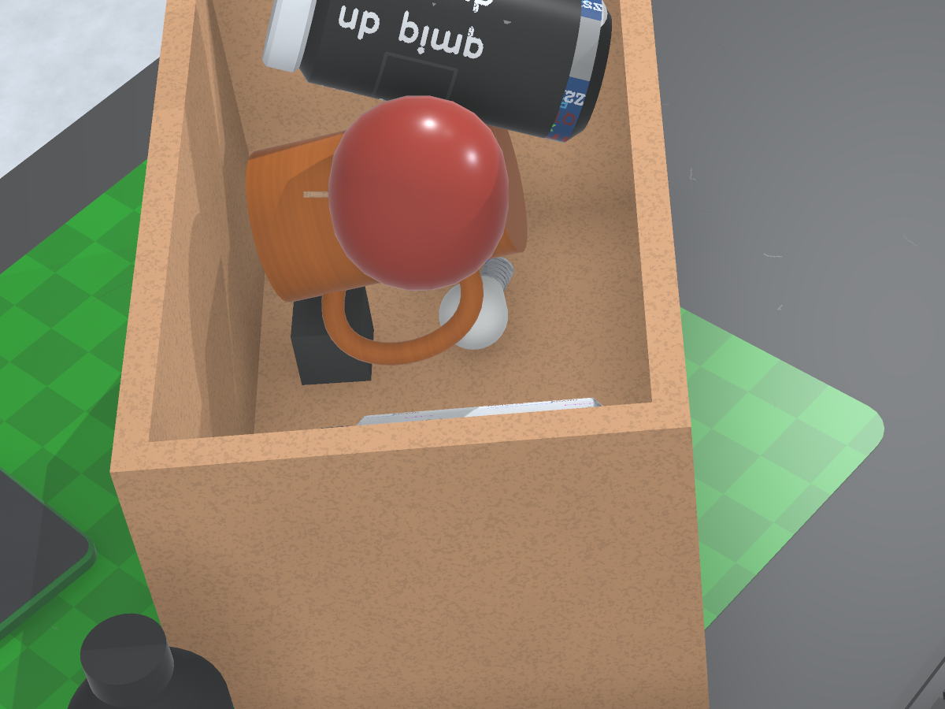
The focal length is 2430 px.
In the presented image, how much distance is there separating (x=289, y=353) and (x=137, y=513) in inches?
10.00

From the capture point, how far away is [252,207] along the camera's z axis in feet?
3.36

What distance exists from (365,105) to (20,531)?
244 millimetres

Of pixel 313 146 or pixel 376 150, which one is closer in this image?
pixel 376 150

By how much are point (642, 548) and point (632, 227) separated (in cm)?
29.0

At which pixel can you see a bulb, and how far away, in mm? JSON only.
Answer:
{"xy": [491, 308], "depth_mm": 1067}

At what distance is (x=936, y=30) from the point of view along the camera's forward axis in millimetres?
1205

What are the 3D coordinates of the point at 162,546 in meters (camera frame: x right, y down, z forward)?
(-0.110, 0.068, 0.866)

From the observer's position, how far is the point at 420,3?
0.96m

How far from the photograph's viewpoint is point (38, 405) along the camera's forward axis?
109.7cm

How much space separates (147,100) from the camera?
1234 millimetres

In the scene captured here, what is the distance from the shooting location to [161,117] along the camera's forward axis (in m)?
0.96

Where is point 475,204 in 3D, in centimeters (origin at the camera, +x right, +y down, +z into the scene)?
(0.1, -5.8, 93.8)

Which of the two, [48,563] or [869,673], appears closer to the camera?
[869,673]

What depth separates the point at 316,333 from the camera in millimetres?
1061

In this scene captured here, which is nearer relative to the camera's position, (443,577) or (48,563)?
(443,577)

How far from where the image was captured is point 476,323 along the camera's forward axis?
3.495 feet

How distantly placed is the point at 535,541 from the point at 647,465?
0.06m
